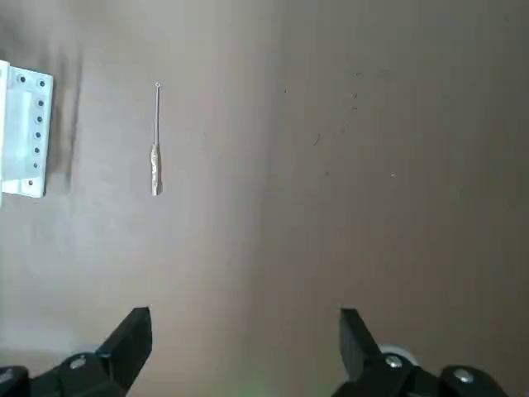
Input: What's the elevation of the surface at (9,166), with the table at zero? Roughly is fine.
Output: About 54 mm.
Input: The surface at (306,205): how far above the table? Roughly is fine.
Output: About 0 mm.
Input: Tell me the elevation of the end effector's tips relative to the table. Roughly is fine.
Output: About 418 mm.
